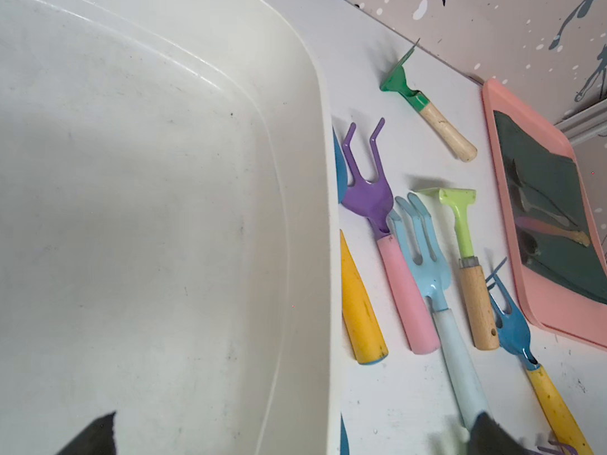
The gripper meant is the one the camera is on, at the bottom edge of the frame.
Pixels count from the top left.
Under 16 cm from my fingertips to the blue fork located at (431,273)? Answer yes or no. no
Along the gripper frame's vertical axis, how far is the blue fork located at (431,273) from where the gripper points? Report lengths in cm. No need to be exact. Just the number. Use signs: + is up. -12
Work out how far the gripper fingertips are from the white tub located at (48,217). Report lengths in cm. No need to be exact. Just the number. 19
